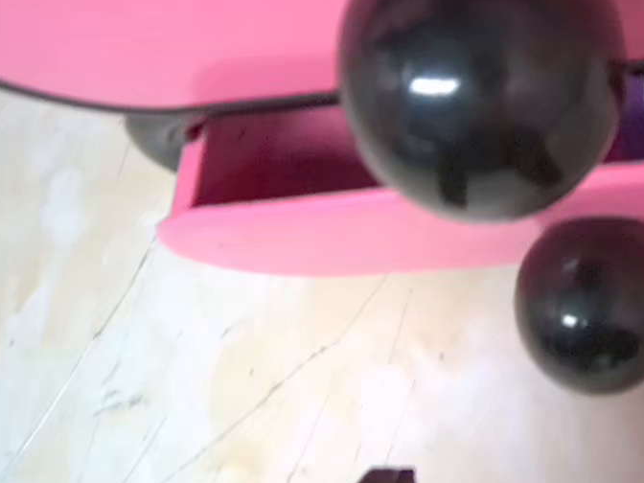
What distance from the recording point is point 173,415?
20.6 cm

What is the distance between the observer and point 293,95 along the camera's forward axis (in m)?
0.104

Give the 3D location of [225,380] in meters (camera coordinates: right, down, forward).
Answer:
(-0.022, 0.034, 0.200)

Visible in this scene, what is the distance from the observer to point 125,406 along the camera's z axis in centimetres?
21.5

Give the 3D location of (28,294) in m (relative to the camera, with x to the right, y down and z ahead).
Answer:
(-0.082, 0.012, 0.247)

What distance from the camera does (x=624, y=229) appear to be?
0.094m

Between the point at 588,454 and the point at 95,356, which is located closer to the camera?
the point at 588,454

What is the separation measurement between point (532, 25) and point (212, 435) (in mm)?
161

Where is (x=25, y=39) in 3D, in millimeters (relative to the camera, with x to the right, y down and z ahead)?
(-36, -25, 100)

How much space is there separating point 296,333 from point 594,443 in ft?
0.278

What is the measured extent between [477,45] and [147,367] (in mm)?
175

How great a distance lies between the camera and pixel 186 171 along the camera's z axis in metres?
0.128

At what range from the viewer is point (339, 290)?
0.188 metres

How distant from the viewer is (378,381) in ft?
0.575

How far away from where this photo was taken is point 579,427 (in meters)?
0.144

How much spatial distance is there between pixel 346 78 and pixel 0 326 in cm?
20.8

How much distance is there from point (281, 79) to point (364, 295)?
0.093m

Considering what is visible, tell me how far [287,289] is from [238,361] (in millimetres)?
21

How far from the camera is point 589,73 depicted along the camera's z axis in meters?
0.058
